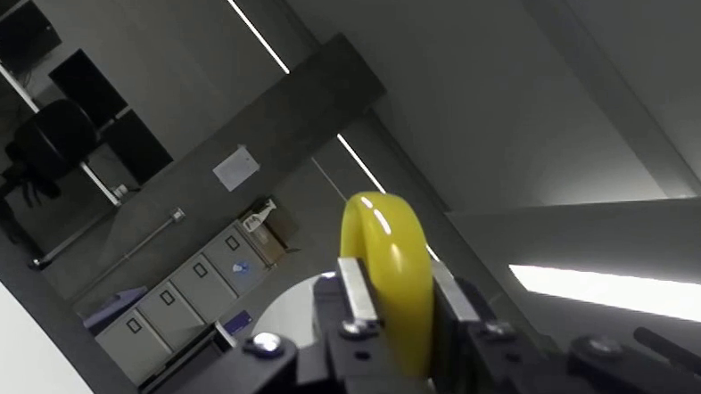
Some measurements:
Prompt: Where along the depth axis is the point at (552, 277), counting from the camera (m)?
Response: 3.670 meters or so.

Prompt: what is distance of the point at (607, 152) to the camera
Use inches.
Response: 132.3 inches from the camera.

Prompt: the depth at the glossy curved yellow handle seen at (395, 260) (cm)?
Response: I'd estimate 15.3 centimeters.

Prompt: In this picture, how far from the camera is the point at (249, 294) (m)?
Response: Looks like 4.487 meters.

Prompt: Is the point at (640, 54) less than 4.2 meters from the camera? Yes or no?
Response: Yes.

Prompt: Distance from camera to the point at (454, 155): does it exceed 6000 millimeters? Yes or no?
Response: No.

